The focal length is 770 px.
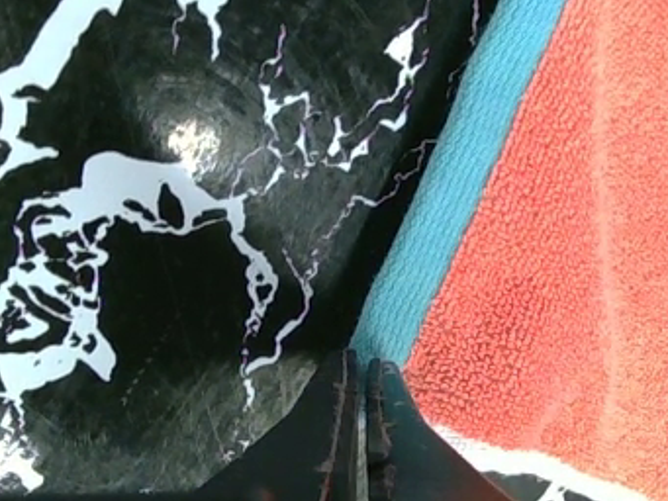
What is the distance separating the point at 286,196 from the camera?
14.6cm

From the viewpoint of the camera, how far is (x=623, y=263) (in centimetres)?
17.1

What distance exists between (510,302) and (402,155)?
0.039 m

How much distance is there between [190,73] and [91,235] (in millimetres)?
33

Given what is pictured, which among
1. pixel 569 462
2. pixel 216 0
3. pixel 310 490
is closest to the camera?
pixel 310 490

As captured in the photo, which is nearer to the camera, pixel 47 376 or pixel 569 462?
pixel 47 376

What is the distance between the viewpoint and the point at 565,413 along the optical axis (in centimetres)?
17.6

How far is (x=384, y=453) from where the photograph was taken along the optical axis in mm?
94

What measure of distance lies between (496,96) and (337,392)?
67 millimetres

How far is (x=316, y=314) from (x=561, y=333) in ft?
0.185

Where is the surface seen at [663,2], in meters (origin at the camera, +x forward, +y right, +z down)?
(0.158, 0.069, -0.052)

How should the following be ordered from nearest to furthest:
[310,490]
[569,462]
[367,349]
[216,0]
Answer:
[310,490], [216,0], [367,349], [569,462]

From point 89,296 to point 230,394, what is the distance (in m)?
0.035

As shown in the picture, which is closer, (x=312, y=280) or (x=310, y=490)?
(x=310, y=490)

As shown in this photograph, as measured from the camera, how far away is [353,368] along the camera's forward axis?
13.4 centimetres

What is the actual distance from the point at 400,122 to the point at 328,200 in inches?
0.82

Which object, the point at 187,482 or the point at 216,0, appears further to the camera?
the point at 187,482

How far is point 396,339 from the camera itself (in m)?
0.152

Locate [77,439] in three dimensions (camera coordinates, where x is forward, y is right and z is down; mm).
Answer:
(144, -48, 36)

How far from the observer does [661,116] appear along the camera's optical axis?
16.5 cm

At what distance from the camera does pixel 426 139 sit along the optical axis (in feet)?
0.503

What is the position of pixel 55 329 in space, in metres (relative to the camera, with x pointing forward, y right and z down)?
(0.137, -0.049, 0.014)

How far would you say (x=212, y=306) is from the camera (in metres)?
0.146
